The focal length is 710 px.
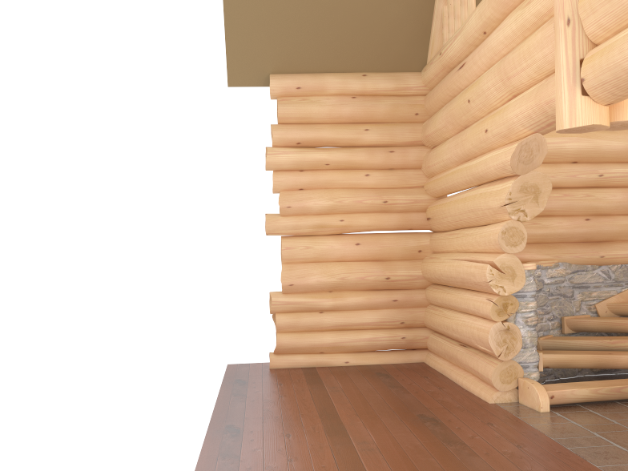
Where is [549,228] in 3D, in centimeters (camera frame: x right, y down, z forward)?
(299, -9, 893)

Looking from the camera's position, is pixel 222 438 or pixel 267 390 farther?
pixel 267 390

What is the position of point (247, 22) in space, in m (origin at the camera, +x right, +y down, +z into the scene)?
(-0.94, -3.01, 10.13)

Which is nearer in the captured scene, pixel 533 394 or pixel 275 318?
pixel 533 394

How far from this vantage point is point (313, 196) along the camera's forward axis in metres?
10.6

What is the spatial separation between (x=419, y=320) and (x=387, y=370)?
1.07 meters

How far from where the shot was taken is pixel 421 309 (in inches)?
422

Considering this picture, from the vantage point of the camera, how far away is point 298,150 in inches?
415

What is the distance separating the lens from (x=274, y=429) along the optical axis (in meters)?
6.83

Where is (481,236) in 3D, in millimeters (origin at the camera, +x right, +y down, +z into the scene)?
(1942, 14, 8163)

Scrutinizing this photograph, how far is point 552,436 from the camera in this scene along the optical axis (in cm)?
621

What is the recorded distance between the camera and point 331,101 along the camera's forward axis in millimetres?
10600

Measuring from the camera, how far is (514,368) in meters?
7.63

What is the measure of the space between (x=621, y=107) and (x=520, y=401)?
3498 mm

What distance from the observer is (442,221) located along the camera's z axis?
9905 mm

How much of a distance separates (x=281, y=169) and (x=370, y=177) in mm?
1338

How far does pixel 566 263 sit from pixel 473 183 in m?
1.70

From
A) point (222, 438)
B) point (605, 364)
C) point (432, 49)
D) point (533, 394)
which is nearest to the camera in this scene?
point (222, 438)

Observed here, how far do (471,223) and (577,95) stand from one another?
3.46m

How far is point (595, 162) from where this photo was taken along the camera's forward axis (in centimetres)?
909

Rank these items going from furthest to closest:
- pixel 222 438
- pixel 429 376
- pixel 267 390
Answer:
1. pixel 429 376
2. pixel 267 390
3. pixel 222 438

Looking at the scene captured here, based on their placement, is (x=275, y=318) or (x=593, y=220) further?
(x=275, y=318)

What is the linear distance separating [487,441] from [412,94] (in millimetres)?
6098
